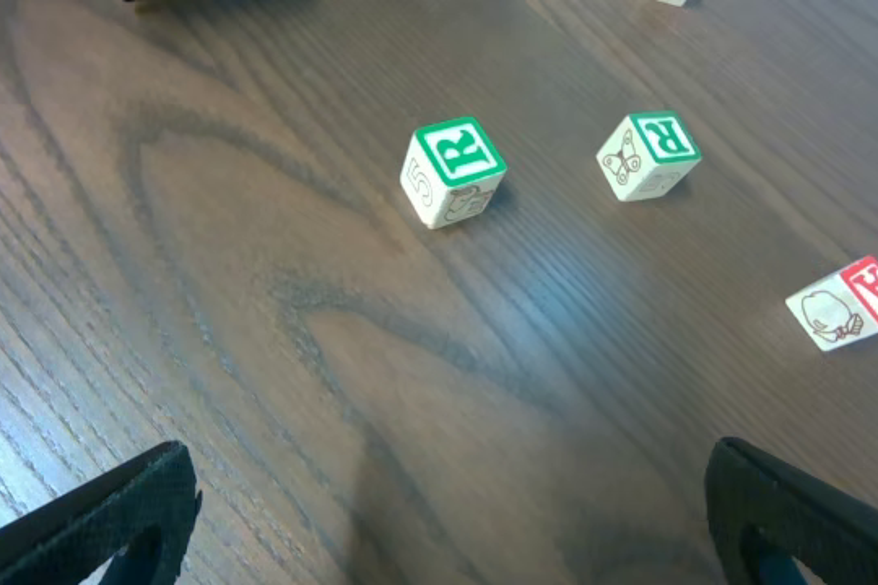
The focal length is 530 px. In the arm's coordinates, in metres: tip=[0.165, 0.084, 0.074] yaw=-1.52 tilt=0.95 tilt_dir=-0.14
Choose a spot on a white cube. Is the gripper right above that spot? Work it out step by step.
White cube: pixel (849, 307)
Where the gripper would land: (374, 522)
Gap right in the picture ≈ 0.202 m
Gap up in the picture ≈ 0.090 m
Picture right, in the arm's axes = (cos(yaw), sin(yaw)) = (cos(-1.52), sin(-1.52)) = (0.051, -0.999)
Picture up, in the arm's axes = (-sin(yaw), cos(yaw)) = (0.999, 0.051)
Move = gap right · picture right + gap up · picture up = 0.202 · (0.051, -0.999) + 0.090 · (0.999, 0.051) = (0.100, -0.197) m
Goal = tip + move = (0.165, 0.084) + (0.100, -0.197) = (0.265, -0.113) m
Distance to move = √(0.100² + (-0.197)²) = 0.221 m
Lined up (within 0.02 m)? 0.221 ≥ 0.02, so no
